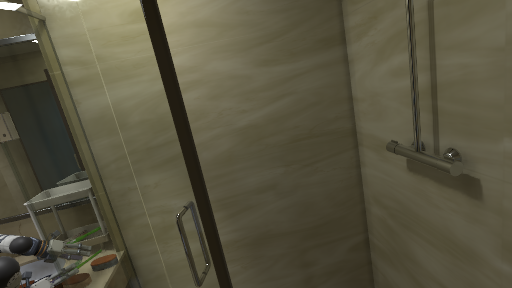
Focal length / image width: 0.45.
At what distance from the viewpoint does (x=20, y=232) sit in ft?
5.147

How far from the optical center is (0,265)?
73.4 centimetres

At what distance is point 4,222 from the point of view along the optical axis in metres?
1.533

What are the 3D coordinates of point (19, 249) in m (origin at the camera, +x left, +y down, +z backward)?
(0.902, 0.402, -1.016)

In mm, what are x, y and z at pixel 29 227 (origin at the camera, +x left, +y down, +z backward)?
(1335, 492, -1570)

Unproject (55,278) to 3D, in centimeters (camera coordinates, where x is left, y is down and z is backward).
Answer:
(82.1, 55.1, -109.1)

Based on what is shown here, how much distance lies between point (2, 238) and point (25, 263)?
2.063ft

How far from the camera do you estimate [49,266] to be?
1535mm

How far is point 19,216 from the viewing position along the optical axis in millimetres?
1538

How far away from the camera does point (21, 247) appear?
1019mm

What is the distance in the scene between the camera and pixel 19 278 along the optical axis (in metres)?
0.813

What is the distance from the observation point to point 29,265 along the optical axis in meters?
1.527

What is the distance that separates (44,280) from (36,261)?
732 millimetres

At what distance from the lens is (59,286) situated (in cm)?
118.7
